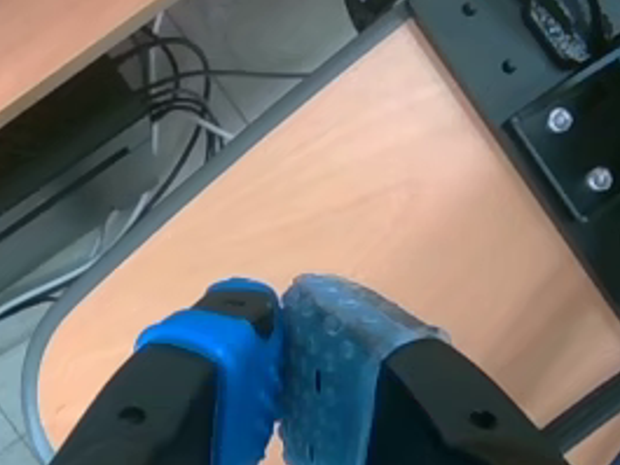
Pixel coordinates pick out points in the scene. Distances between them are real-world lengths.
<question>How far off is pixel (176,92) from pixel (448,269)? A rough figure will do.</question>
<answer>about 68 centimeters</answer>
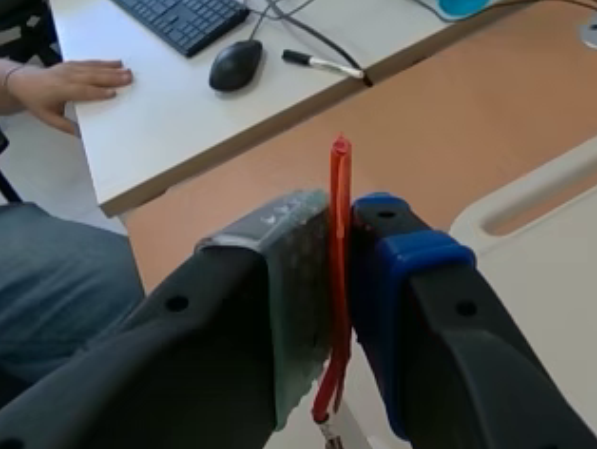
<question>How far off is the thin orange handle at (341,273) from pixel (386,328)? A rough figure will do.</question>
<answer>about 2 centimeters</answer>
